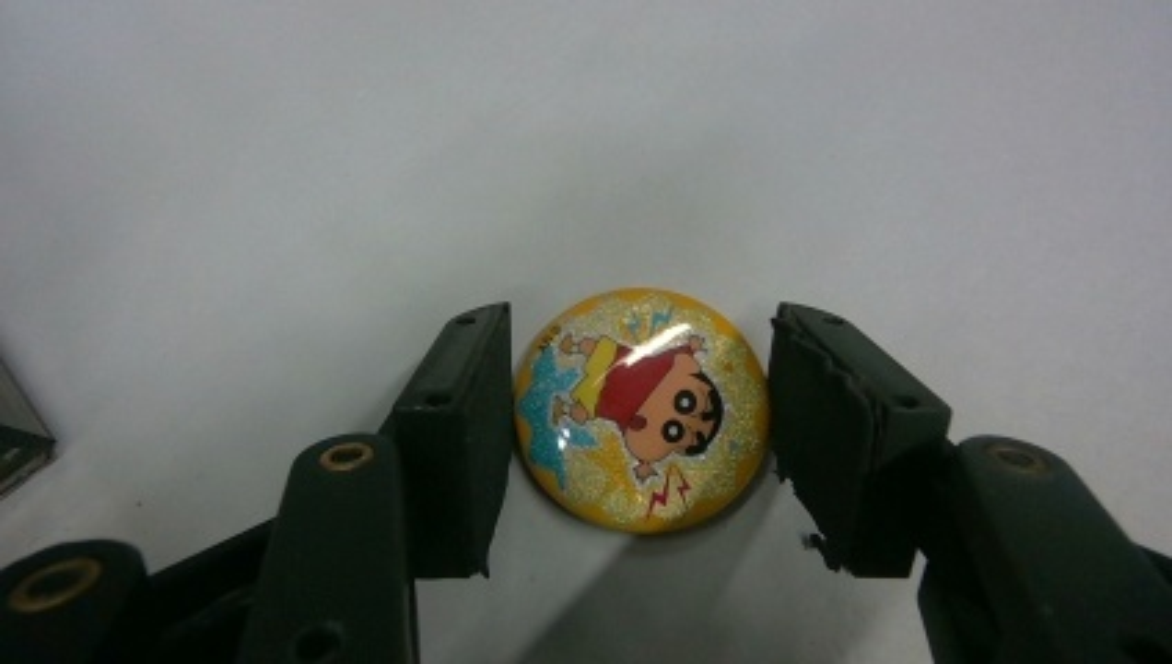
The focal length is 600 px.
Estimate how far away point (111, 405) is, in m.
0.106
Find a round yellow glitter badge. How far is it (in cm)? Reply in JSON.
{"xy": [639, 380], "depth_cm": 9.2}
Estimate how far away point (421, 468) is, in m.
0.069
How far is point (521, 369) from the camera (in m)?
0.097
